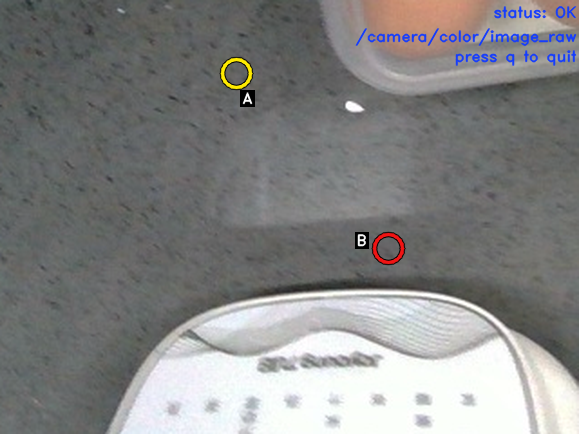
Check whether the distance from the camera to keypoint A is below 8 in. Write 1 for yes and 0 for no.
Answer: 0
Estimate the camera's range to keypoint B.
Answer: 12 in
